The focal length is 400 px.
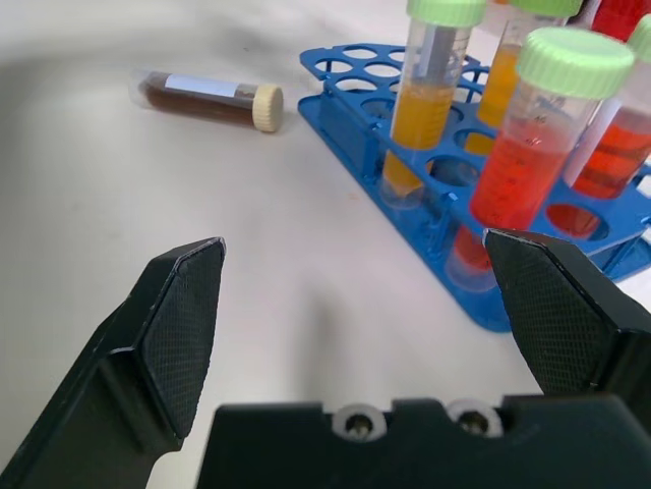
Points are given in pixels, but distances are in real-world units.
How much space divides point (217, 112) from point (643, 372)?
285 mm

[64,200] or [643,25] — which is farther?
[64,200]

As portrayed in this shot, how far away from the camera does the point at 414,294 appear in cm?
19.6

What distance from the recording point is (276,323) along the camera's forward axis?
178mm

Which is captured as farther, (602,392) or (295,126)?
(295,126)

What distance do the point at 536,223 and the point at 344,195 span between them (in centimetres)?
11.3

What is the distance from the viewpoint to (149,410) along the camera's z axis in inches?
2.53

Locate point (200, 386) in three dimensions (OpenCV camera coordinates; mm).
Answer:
(-24, 29, 81)

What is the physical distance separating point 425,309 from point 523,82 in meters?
0.105

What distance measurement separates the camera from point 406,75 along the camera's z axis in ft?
0.632

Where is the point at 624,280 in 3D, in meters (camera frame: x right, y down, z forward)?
(0.154, 0.019, 0.200)

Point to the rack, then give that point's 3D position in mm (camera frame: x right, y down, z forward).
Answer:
(350,102), at (19, -86, 245)

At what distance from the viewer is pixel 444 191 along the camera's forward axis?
0.184m

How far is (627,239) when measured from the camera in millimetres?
176

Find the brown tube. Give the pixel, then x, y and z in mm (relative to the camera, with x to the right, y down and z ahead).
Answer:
(202, 98), at (-83, -103, 282)

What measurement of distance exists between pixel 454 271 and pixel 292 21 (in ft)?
1.290

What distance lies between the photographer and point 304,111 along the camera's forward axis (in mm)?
307

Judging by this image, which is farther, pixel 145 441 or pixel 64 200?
pixel 64 200

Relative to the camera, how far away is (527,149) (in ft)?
0.460
